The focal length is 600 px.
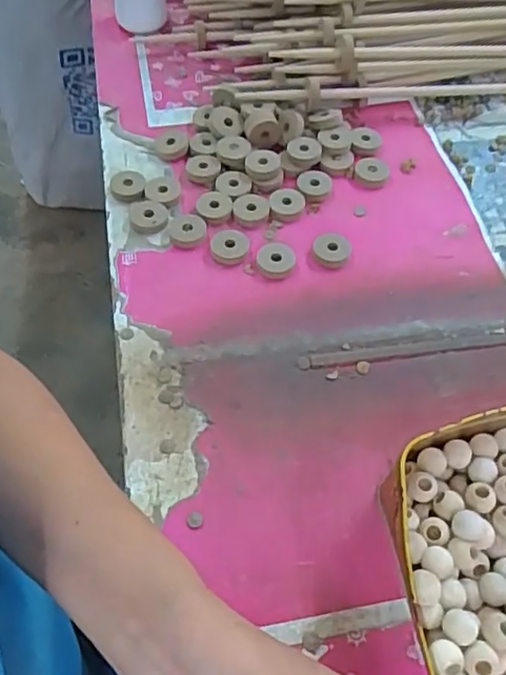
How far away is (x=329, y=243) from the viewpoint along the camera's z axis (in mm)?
546

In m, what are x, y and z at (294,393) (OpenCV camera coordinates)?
(0.032, 0.044, 0.470)

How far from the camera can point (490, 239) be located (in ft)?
1.852

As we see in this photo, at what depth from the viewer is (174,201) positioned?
58.6cm

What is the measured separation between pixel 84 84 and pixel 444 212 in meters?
0.815

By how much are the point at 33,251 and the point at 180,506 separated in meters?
1.144

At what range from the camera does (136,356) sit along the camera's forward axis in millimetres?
490

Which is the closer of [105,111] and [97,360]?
[105,111]

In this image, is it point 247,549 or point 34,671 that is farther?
point 247,549

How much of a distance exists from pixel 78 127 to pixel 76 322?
1.350 ft

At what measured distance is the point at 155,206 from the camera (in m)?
0.582

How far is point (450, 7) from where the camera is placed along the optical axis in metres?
0.674

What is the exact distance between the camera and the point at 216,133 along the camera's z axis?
637mm

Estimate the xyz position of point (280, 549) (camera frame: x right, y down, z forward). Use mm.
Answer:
(18, 142, 401)

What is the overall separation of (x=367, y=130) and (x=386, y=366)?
279mm

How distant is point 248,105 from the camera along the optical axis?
2.101ft

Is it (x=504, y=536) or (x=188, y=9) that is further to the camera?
(x=188, y=9)

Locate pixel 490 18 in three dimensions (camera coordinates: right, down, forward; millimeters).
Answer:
(265, -356, 672)

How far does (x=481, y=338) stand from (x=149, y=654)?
14.15 inches

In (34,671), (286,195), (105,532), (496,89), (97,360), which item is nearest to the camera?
(105,532)

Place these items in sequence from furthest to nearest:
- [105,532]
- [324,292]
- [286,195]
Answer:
[286,195], [324,292], [105,532]

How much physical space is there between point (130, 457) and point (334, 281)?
0.235 meters

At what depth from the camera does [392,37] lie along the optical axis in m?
0.659
